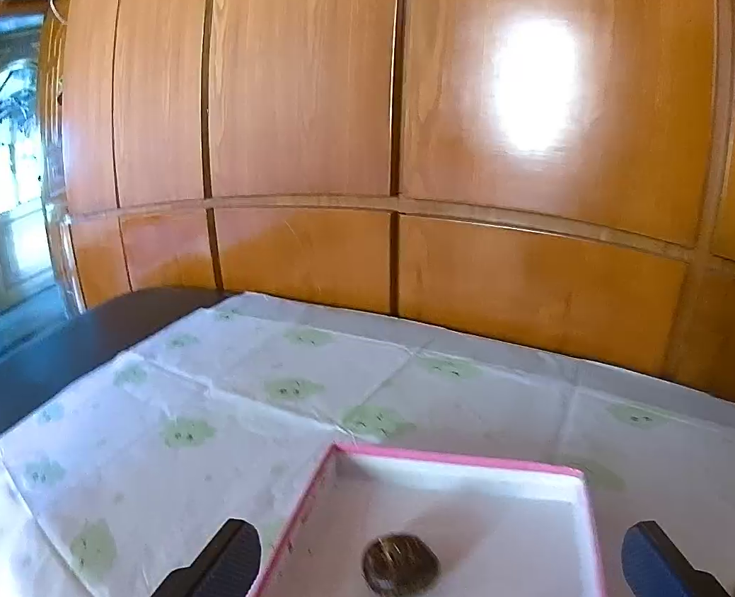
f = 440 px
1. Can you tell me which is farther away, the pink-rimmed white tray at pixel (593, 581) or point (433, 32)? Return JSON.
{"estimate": "point (433, 32)"}
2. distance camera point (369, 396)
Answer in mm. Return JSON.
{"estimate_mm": 414}
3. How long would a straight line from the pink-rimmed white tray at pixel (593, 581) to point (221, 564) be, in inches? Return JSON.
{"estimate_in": 8.4}
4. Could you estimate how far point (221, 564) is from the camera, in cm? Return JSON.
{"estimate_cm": 7.9}
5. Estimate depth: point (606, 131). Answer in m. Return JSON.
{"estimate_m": 0.405}
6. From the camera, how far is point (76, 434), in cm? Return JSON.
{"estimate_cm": 38.2}
